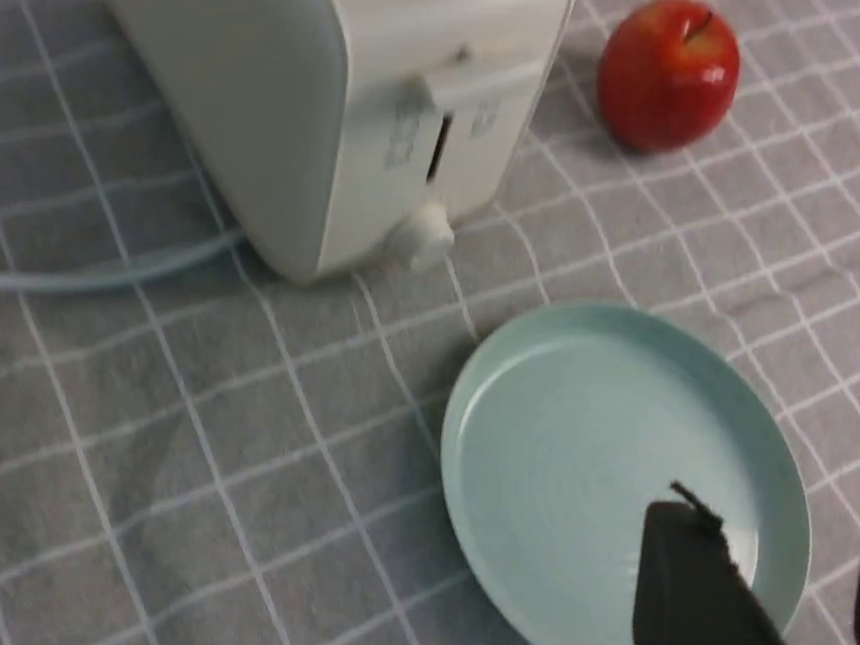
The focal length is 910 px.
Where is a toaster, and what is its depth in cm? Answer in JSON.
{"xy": [348, 68], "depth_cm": 31.4}
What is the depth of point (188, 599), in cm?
36.1
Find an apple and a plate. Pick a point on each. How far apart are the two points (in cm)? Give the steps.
Apple: pixel (667, 66), depth ≈ 50.0 cm
Plate: pixel (600, 411), depth ≈ 46.4 cm
Difference in the image plane ≈ 19.0 cm
Depth difference = 50.0 − 46.4 = 3.6 cm
Straight-line distance = √(difference in the image plane² + depth difference²) = √(19.0² + 3.6²) = 19.3 cm
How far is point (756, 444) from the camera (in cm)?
46.9
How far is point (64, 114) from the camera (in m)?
0.437
